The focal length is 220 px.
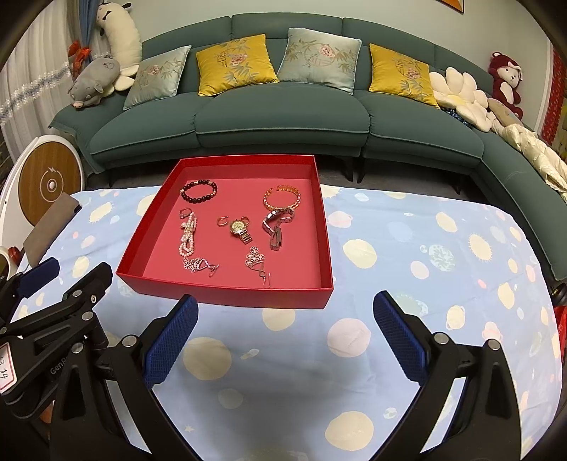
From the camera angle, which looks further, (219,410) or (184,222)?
(184,222)

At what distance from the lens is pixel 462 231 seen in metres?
0.296

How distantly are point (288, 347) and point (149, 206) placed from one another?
25.4cm

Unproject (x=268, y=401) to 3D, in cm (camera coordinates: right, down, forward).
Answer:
(-1.5, 16.2, 15.8)

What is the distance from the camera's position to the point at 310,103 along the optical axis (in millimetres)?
757

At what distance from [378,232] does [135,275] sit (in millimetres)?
339

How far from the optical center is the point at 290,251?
0.278 meters

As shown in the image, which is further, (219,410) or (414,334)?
(219,410)

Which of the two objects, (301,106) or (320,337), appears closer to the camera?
(320,337)

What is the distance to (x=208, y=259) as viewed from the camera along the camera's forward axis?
0.878ft

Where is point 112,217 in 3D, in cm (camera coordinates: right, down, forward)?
(-32.7, -2.4, 32.1)

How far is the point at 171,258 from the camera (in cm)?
26.7

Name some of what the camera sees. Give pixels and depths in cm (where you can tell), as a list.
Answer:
- shallow red tray (226, 296): 20.4 cm
- pearl strand (187, 235)
- pale blue planet-print cloth (425, 248): 27.5 cm
- gold watch (238, 228): 28.4 cm
- dark bead bracelet (200, 190)
- gold bangle (281, 198)

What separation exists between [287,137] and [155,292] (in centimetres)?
72.4

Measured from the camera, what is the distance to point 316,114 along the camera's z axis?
0.734 m

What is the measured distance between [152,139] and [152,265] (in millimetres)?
781

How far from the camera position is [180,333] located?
8.4 cm

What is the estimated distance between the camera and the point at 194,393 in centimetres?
15.8
